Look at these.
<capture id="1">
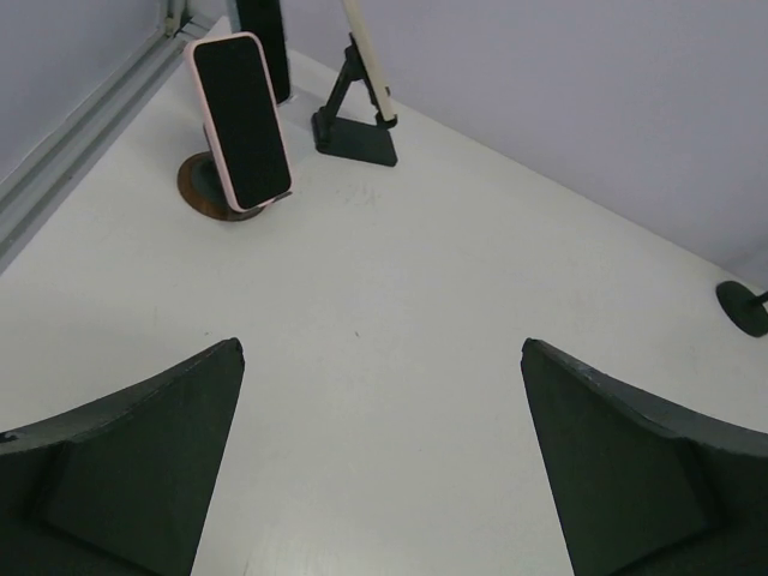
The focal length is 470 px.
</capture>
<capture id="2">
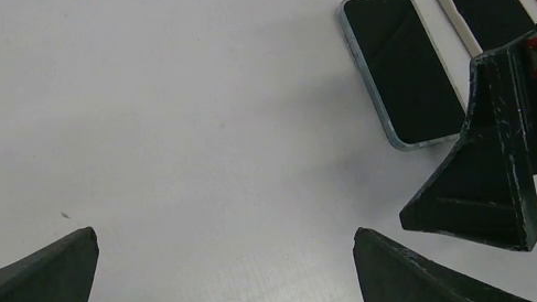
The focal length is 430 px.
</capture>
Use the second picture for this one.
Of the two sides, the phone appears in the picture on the right.
